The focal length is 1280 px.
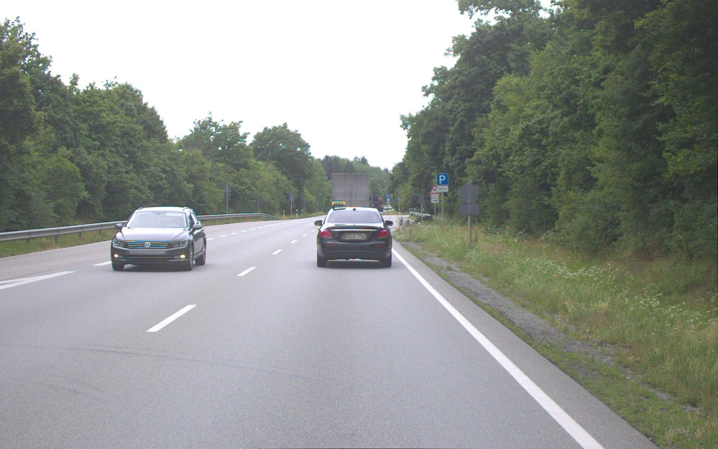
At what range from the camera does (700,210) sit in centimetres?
2696

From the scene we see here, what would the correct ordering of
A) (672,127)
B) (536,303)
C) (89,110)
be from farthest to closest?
(89,110) > (672,127) > (536,303)

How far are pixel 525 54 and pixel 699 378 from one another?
67.7 metres

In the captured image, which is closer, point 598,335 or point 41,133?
point 598,335

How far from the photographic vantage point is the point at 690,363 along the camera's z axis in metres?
11.6

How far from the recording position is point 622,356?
13.3m

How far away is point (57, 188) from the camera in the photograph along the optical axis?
5793 centimetres

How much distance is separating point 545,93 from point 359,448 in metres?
51.3

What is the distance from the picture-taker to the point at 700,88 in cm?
2347

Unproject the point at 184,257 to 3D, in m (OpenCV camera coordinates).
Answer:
(-4.05, 0.88, 30.08)

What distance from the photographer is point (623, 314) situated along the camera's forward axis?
17083mm

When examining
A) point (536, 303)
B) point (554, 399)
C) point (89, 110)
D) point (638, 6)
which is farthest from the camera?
point (89, 110)

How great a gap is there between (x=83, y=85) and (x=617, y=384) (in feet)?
233

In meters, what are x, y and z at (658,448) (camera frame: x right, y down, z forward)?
(1.90, 1.43, 8.06)

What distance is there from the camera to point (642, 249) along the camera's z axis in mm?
31048

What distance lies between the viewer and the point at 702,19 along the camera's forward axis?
20835 mm

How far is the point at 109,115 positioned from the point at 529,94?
1198 inches

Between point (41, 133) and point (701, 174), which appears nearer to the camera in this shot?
point (701, 174)

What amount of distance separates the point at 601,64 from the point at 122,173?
41.4 metres

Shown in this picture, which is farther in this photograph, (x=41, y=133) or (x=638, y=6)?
(x=41, y=133)

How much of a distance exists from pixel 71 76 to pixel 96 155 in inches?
195

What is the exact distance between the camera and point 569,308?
62.2ft

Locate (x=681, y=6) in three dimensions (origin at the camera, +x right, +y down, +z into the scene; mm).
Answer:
(5199, -3399, 20535)
